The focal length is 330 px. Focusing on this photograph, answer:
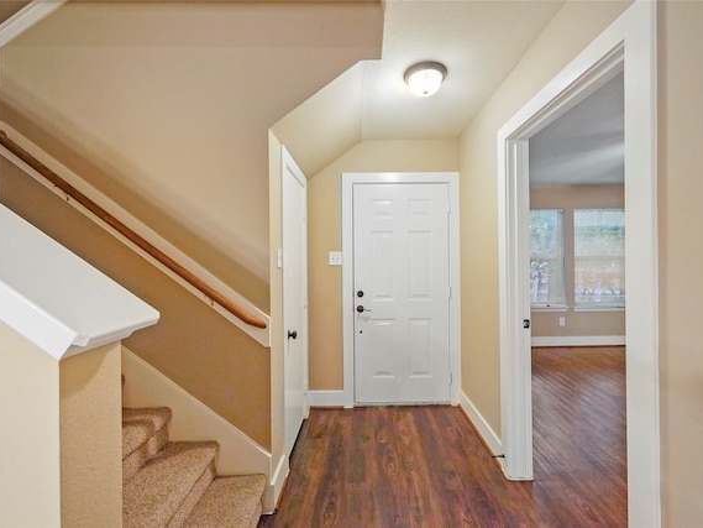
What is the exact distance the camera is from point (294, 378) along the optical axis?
2266mm

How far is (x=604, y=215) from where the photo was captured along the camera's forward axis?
466cm

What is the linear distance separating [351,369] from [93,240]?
199cm

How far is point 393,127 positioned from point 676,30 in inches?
73.8

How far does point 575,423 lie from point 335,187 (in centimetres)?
267

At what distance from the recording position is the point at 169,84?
1.72m

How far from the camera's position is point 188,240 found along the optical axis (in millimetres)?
1719

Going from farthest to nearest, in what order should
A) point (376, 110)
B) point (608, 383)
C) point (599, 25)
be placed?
point (608, 383) > point (376, 110) > point (599, 25)

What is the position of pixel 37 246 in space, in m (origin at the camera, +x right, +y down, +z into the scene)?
(-0.59, -0.03, 0.65)

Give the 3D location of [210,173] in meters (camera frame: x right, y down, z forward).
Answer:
(-0.71, -0.46, 1.72)

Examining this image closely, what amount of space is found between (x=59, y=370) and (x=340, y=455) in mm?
1984

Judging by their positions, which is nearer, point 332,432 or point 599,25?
point 599,25

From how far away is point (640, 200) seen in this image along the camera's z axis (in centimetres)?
95

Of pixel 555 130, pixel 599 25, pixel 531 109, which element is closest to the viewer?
pixel 599 25

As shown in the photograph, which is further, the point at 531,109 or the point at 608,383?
the point at 608,383

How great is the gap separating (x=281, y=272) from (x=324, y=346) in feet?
3.81

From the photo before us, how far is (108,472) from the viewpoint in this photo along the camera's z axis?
2.12 feet

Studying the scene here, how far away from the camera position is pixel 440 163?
111 inches

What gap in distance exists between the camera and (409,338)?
9.33ft

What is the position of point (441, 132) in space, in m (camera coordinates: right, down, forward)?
(0.74, -1.07, 2.69)

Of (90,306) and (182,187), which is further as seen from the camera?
(182,187)

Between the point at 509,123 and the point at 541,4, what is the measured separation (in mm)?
543

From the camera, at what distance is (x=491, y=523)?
5.17ft
